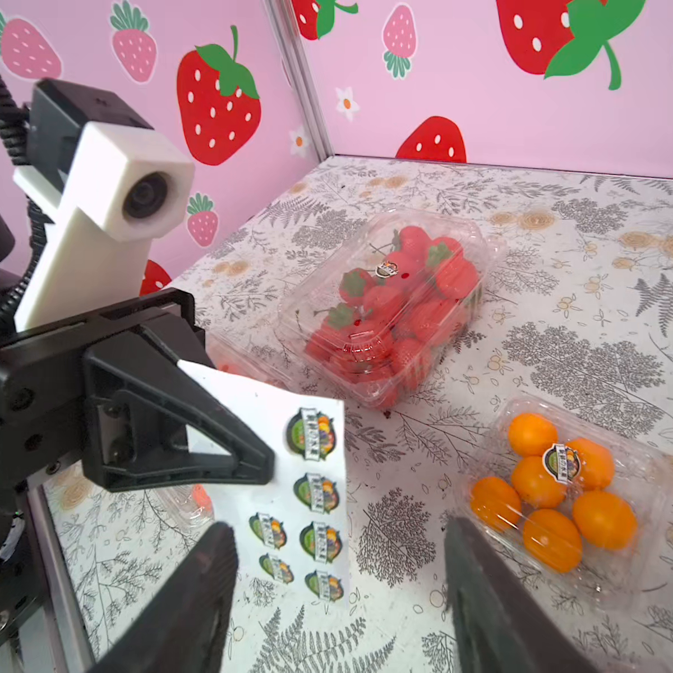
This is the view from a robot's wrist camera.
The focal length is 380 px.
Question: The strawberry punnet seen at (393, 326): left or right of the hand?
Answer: right

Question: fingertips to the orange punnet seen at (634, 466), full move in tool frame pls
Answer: 0.207 metres right, 0.111 metres down, 0.136 metres forward

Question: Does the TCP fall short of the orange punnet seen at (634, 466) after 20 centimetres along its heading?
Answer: no

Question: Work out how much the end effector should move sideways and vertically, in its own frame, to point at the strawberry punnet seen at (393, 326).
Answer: 0.048 metres right, 0.063 metres down

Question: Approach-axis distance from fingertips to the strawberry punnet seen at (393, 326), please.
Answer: 0.246 metres

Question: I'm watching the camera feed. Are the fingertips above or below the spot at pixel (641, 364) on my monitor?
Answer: below

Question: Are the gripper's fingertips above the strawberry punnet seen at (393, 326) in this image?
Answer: no

